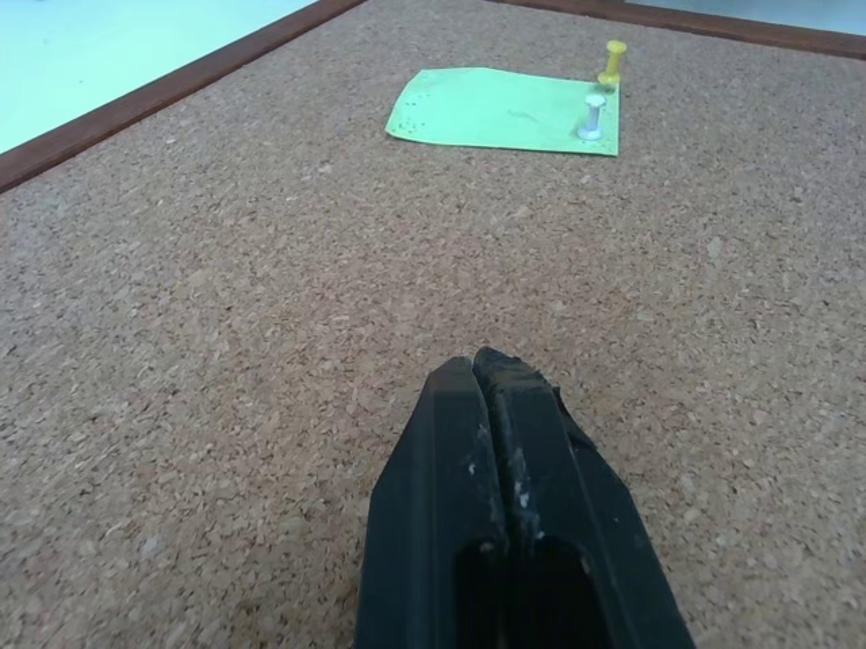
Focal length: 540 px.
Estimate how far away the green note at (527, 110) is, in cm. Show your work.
Actual span ≈ 7.5 cm
Opposite edges: (397, 102), (617, 116)
Span in pixels = √((617 - 397)² + (116 - 102)²) = 220 px
Distance = focal length · actual span / span in pixels = 540 · 7.5 / 220 = 18.4 cm
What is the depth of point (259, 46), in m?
0.219
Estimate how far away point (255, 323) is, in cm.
12.2
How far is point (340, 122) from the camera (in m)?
0.180
